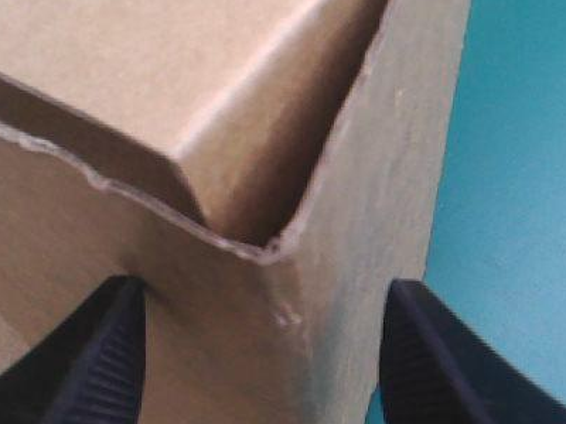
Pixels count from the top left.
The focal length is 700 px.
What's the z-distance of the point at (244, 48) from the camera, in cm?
9.3cm
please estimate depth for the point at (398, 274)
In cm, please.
20.4cm
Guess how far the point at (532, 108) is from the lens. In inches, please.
11.4in
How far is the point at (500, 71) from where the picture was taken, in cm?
29.6cm
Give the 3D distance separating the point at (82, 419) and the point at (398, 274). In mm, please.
131mm
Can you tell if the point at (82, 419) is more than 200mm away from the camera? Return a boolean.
False
